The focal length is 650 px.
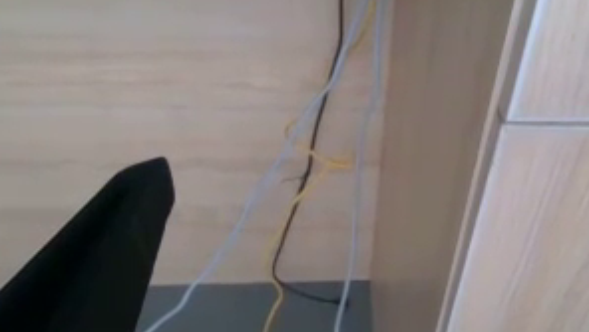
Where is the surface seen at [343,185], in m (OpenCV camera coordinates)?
(0.081, 0.034, 1.077)

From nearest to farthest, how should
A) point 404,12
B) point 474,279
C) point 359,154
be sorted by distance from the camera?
point 474,279
point 404,12
point 359,154

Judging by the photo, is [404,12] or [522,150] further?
[404,12]

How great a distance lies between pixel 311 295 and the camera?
1232 millimetres

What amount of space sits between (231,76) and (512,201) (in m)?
0.60

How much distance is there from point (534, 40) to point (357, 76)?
1.986ft

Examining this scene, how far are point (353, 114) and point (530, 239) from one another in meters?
0.56

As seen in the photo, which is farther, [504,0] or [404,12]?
[404,12]

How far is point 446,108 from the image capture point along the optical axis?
0.49m

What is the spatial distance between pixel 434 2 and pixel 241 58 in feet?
1.37

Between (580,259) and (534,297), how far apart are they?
0.05 metres

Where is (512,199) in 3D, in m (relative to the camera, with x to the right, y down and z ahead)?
(0.136, 0.021, 0.405)

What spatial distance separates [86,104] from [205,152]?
0.582ft

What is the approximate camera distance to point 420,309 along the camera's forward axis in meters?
0.61

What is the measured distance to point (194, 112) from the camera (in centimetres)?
99.3

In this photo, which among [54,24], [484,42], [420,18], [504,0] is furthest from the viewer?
[54,24]

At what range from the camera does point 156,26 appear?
0.90 m

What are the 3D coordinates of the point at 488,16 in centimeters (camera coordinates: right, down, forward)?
(11.0, -8.4, 37.3)

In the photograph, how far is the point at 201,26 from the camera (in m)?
0.90

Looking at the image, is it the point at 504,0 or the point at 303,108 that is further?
the point at 303,108

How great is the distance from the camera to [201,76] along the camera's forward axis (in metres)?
0.95

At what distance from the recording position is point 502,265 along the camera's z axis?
0.45 m

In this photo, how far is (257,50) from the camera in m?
0.92
